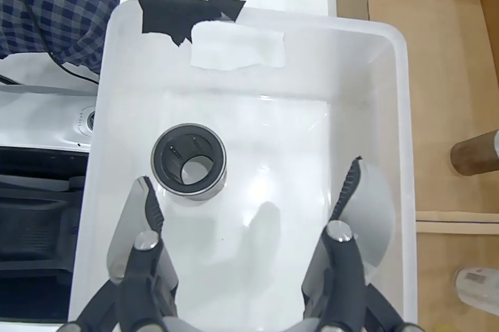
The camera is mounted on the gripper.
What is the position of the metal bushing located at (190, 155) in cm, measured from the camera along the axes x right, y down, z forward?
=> (-5.1, -1.6, 20.6)
